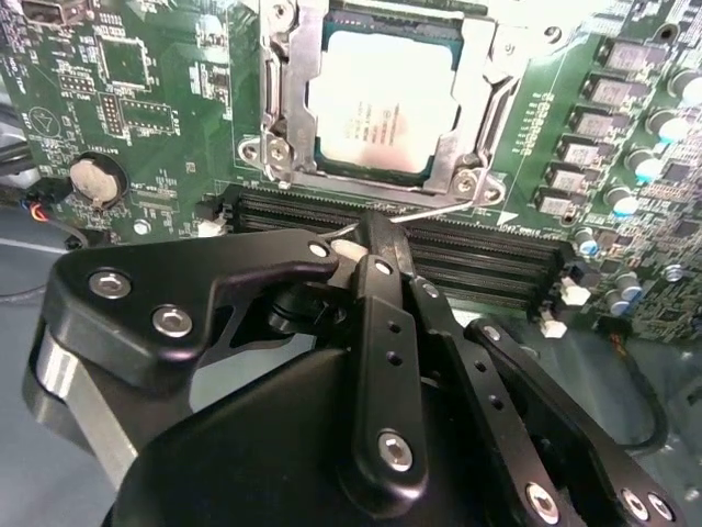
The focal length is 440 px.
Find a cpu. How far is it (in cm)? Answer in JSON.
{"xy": [378, 104], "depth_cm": 14.4}
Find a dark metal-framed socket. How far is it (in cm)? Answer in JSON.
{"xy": [280, 122], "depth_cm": 15.5}
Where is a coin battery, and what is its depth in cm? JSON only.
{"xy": [97, 181], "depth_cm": 18.1}
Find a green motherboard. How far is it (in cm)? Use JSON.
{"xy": [155, 99], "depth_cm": 16.2}
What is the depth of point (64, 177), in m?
0.190
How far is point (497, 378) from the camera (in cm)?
9.4
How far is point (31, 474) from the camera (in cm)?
13.3
